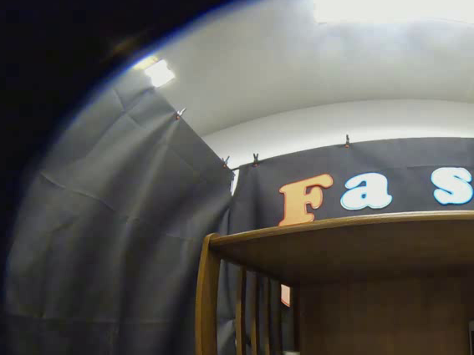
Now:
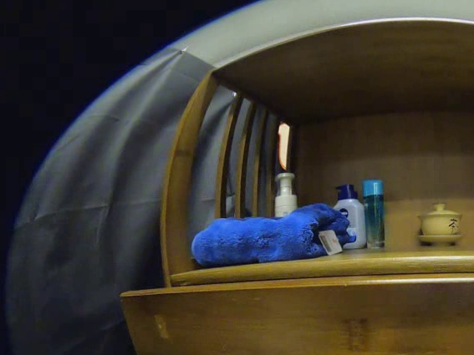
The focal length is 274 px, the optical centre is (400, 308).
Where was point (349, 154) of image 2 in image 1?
[347, 324]
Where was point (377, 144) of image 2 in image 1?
[371, 317]
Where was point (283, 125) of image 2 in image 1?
[284, 288]
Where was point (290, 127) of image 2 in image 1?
[290, 288]
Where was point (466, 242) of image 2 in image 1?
out of view
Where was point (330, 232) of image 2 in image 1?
out of view
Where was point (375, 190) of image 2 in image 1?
out of view
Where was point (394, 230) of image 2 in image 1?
out of view
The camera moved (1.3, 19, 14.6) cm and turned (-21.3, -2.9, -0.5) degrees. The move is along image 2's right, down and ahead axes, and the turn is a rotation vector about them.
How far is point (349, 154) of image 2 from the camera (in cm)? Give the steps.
Same point in image 1: (347, 324)
Lens distortion: too large to triangulate
Depth by eye ≈ 51.4 cm
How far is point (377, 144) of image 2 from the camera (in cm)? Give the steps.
Same point in image 1: (371, 317)
Lens distortion: too large to triangulate
Depth by eye ≈ 50.3 cm
